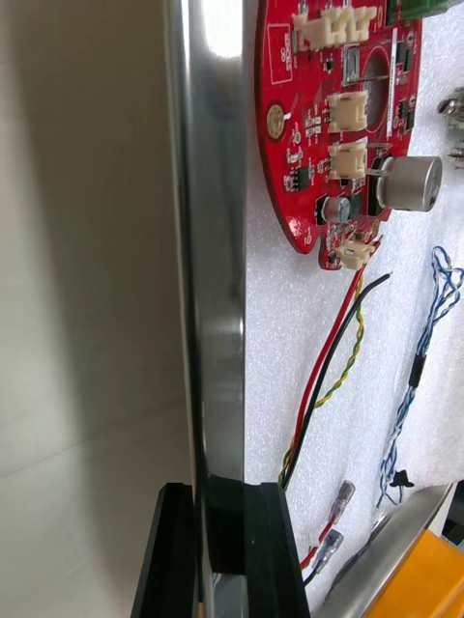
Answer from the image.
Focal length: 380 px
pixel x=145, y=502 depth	0.15 m.
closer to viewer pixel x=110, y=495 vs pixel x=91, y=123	Pixel x=91, y=123.
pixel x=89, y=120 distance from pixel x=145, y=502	0.14 m.
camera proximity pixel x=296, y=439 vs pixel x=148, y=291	Pixel x=148, y=291.
